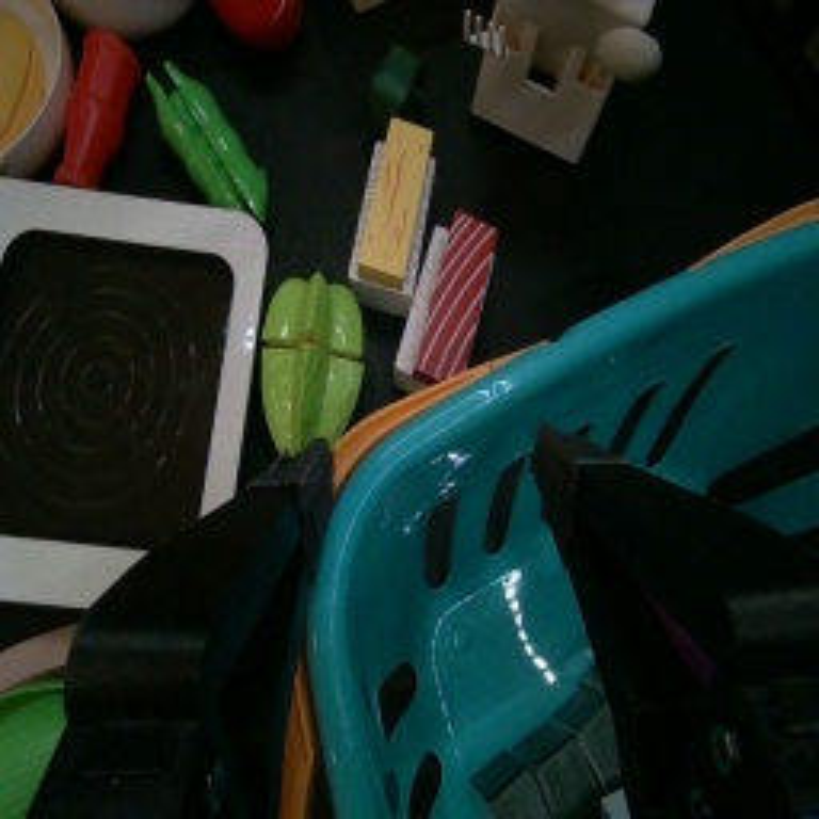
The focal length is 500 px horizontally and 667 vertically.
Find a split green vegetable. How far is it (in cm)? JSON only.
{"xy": [311, 359], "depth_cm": 28.6}
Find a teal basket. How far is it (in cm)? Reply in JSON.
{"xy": [513, 628], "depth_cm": 28.3}
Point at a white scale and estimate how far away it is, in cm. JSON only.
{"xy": [123, 385], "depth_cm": 28.2}
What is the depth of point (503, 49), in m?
0.307
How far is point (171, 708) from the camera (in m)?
0.069
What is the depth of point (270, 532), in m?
0.096
